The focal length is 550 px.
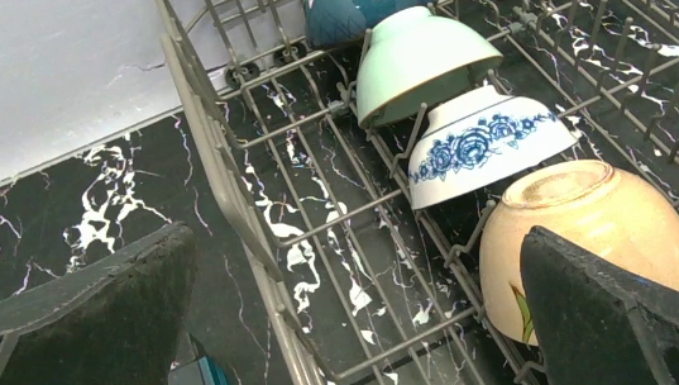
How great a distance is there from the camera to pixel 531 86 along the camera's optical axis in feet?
1.595

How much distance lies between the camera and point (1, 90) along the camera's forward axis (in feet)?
1.563

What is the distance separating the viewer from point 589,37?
50.6 centimetres

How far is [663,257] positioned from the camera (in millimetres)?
249

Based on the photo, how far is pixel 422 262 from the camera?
413 millimetres

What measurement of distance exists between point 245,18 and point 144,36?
93mm

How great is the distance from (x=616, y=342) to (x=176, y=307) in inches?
3.90

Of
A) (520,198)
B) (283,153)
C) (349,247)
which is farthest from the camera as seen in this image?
(283,153)

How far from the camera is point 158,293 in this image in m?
0.126

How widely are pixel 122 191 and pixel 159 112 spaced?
0.092 metres

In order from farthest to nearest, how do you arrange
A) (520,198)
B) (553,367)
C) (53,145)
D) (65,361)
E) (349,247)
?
1. (53,145)
2. (349,247)
3. (520,198)
4. (553,367)
5. (65,361)

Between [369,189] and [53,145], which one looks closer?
[369,189]

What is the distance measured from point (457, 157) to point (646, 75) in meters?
0.262

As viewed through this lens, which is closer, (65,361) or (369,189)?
(65,361)

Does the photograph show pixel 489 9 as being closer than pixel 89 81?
No

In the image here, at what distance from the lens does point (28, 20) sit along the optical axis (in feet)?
1.452

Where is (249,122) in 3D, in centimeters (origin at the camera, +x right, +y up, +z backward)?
(-8.3, 6.6, -51.5)

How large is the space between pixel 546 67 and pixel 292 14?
248 millimetres

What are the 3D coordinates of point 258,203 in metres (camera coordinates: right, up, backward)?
(-0.068, -0.009, -0.466)

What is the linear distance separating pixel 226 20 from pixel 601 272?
46.9 centimetres

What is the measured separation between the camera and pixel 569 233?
0.256 metres

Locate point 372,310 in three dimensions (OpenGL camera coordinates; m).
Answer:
(0.024, -0.086, -0.401)

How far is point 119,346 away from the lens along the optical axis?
10.7 cm
